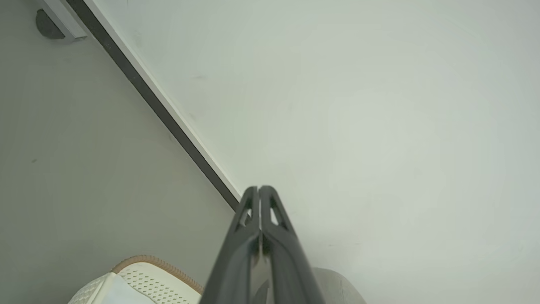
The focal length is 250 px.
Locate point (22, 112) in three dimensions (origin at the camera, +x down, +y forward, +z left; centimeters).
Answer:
(-7.7, 42.3, 46.7)

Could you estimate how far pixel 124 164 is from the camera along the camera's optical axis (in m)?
0.577

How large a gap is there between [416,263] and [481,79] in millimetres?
681

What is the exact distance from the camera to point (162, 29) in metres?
0.643

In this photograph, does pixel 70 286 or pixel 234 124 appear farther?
pixel 234 124

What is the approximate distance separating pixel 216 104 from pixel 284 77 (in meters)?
0.211

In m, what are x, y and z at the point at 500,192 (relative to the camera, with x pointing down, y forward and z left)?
(0.124, 0.757, -0.707)

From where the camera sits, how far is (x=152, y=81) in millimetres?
703

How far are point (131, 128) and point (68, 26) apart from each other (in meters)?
0.256

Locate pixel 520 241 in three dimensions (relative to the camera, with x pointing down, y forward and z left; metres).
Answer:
(0.308, 0.832, -0.871)

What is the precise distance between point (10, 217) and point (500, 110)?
3.526 ft

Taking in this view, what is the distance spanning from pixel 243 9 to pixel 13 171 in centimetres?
57.6

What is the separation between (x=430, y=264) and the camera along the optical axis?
36.60 inches

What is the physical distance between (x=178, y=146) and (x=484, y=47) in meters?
0.848

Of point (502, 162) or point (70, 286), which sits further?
point (502, 162)

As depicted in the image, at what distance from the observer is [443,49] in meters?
0.607

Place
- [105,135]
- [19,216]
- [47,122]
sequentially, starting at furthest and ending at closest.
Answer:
1. [105,135]
2. [47,122]
3. [19,216]

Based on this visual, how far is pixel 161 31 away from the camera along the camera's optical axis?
2.118 feet

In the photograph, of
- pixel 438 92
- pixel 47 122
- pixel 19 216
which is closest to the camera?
pixel 19 216

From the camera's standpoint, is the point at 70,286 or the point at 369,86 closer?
the point at 70,286

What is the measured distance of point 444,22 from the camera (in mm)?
582

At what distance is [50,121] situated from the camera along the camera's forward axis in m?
0.464

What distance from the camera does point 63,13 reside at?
0.508 m
